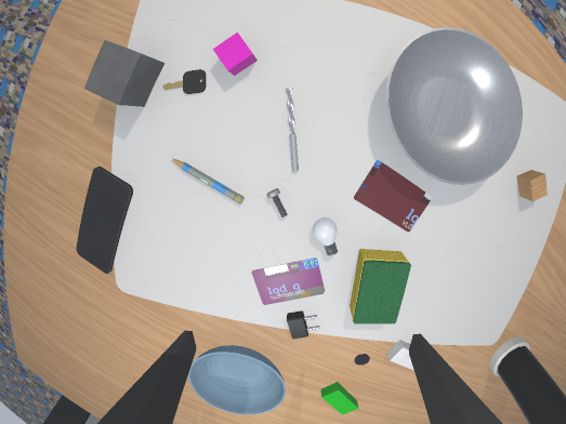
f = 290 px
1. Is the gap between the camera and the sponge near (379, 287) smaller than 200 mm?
no
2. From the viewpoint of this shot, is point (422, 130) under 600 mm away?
yes
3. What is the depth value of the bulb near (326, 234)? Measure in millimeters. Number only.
317
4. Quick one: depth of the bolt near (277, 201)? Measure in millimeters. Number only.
328
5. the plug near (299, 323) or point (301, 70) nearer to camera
point (301, 70)
